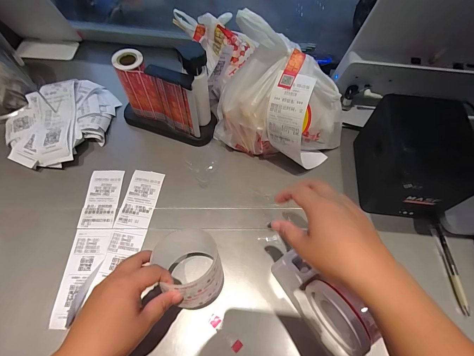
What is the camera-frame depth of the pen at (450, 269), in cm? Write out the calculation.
Edges: (434, 224), (469, 316)
Physical size parallel to the image plane ~ 15.0 cm
Size in pixels = sqrt((469 - 434)**2 + (316 - 224)**2) = 98 px
Focal length ~ 280 px
Depth = focal length * physical size / size in pixels = 280 * 15.0 / 98 = 42.9 cm
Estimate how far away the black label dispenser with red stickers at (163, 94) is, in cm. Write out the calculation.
Edges: (111, 60), (206, 61)
Physical size parallel to the image plane ~ 16.5 cm
Size in pixels = sqrt((206 - 111)**2 + (61 - 60)**2) = 95 px
Depth = focal length * physical size / size in pixels = 280 * 16.5 / 95 = 48.6 cm
